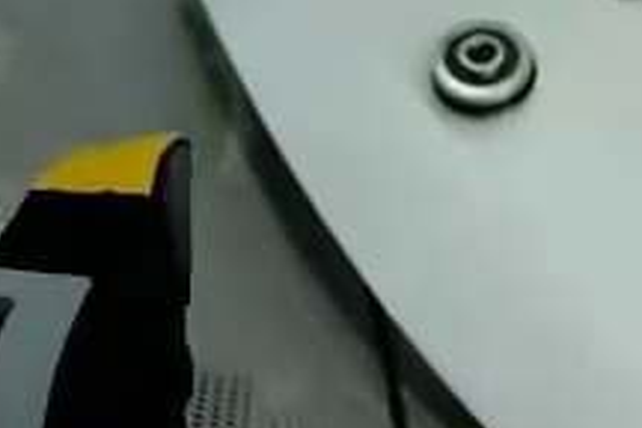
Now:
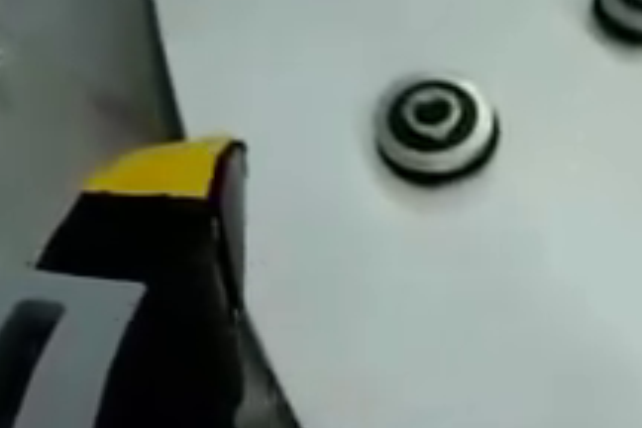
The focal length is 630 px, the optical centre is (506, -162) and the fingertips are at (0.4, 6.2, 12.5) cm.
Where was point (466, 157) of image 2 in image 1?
[511, 91]
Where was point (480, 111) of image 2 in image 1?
[520, 52]
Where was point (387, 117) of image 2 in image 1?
[443, 59]
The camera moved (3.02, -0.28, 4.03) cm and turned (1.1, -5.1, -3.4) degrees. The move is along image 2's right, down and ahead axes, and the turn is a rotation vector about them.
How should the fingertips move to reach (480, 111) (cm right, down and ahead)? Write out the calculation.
Match in image 1: (520, 52)
Lens distortion: large, but it mostly cancels out here
Without the rotation = (520, 52) rotated by (-1.1, 5.1, 3.4) degrees = (563, 69)
Disparity in x = 563 − 480 = 83 px
Pixels from centre = 563 − 506 = 57 px
Depth = (focal length × move right − pixels from centre × move ahead) / disparity = (630 × 3.02 − 57 × 4.03) / 83 = (1902.6 − 229.71) / 83 = 1672.89 / 83 = 20.2 cm
Right of the camera ≈ -0.9 cm
Down from the camera ≈ 9.3 cm
From the fingertips = (right, down, depth) − fingertips = (-0.9, 9.3, 20.2) − (0.4, 6.2, 12.5) = (-1.3, 3.1, 7.7) cm
Would the fingertips close on that exact spot? no
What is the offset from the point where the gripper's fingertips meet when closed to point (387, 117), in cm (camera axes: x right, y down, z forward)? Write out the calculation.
Match in image 1: (443, 59)
Lens distortion: large, but it mostly cancels out here
Without the rotation = (443, 59) rotated by (-1.1, 5.1, 3.4) degrees = (486, 69)
Disparity in x = 486 − 387 = 99 px
Pixels from centre = 486 − 506 = -20 px
Depth = (focal length × move right − pixels from centre × move ahead) / disparity = (630 × 3.02 − (-20) × 4.03) / 99 = (1902.6 − (-80.6)) / 99 = 1983.2 / 99 = 20.0 cm
Right of the camera ≈ -4.1 cm
Down from the camera ≈ 9.6 cm
From the fingertips = (right, down, depth) − fingertips = (-4.1, 9.6, 20.0) − (0.4, 6.2, 12.5) = (-4.5, 3.4, 7.5) cm
Would the fingertips close on that exact spot? no
